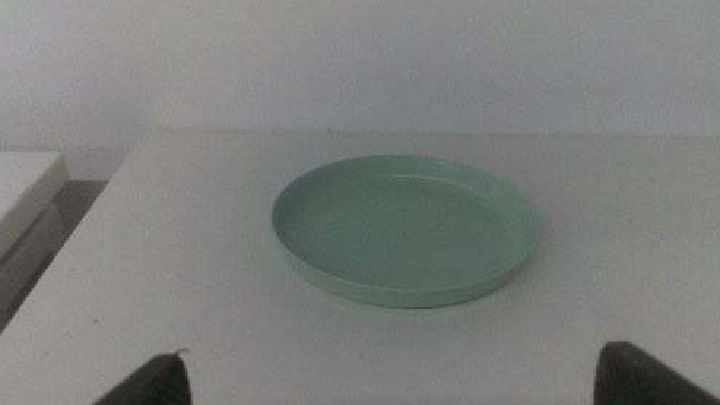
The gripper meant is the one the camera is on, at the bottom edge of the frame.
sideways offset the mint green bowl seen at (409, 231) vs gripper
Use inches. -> Right by 1 in.
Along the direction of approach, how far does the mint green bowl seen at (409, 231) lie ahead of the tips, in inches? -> 14 in.
